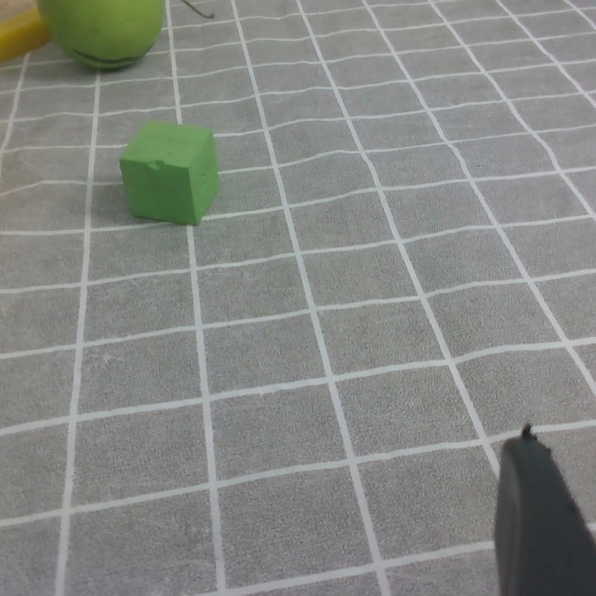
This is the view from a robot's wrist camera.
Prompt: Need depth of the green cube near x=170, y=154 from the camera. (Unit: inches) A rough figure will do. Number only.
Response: 14

